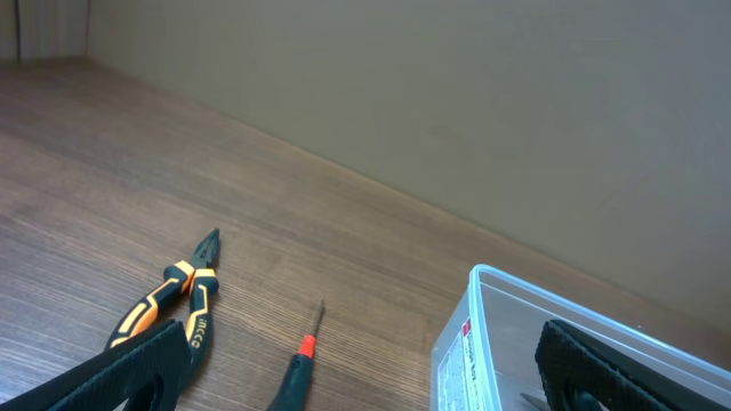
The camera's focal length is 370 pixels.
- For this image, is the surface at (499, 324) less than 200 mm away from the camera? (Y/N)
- N.
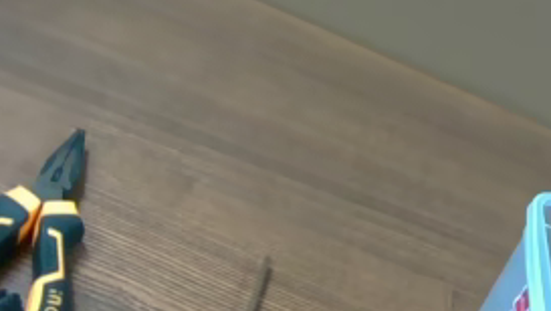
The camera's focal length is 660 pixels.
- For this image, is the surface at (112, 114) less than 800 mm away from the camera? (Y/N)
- Y.
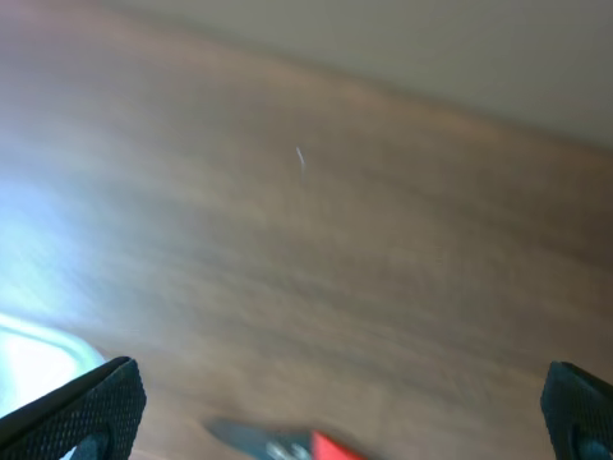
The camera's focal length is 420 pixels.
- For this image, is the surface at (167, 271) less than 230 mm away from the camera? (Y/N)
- N.
